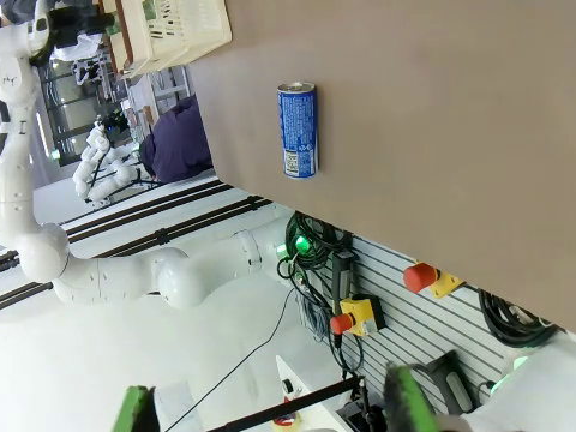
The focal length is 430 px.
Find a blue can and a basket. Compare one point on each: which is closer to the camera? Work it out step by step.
Blue can: pixel (295, 96), depth ≈ 54.8 cm
Basket: pixel (175, 18), depth ≈ 69.7 cm
Compare the depths: 54.8 < 69.7
Closer: blue can
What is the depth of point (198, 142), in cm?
216.8
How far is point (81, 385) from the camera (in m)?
1.634
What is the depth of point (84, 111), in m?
7.149
